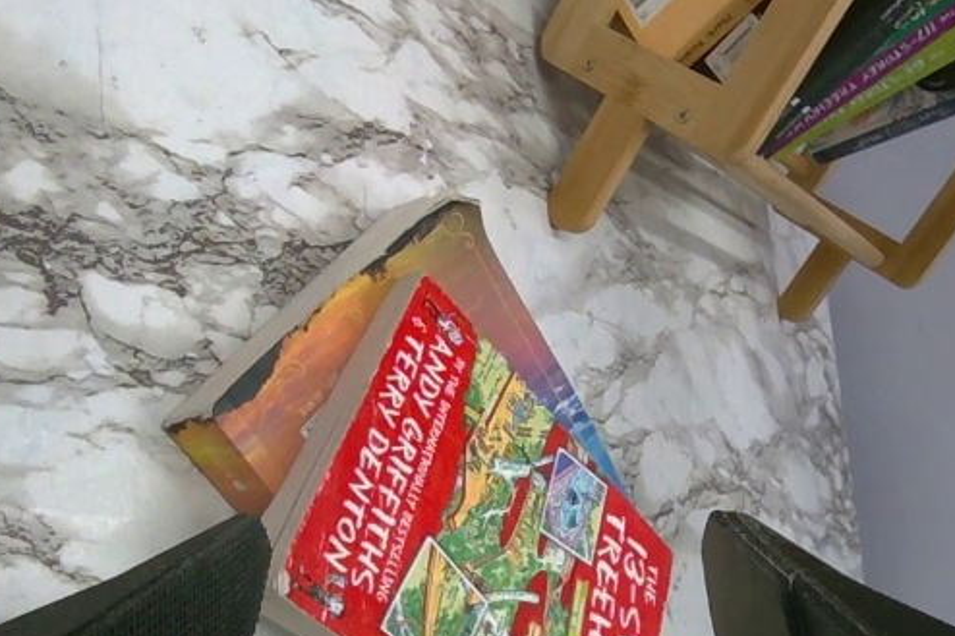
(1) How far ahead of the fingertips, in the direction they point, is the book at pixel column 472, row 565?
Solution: About 7.2 cm
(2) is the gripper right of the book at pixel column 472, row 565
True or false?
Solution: True
